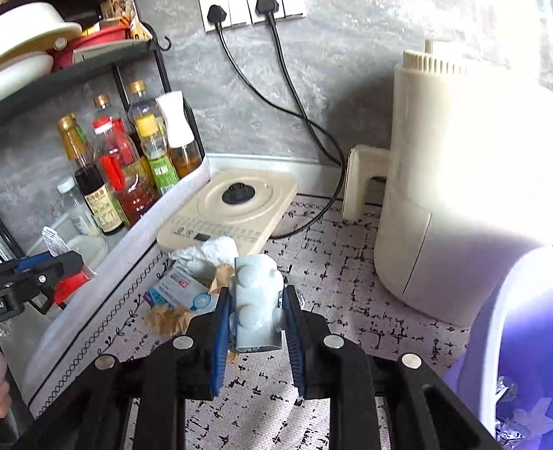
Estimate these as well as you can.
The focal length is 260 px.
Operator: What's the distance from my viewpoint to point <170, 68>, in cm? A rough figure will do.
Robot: 42
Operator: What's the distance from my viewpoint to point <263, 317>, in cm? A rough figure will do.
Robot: 11
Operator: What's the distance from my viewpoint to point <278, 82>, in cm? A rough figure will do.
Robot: 38
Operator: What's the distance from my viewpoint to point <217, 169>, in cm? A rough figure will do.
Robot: 54
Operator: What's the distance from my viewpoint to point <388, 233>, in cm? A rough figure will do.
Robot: 26
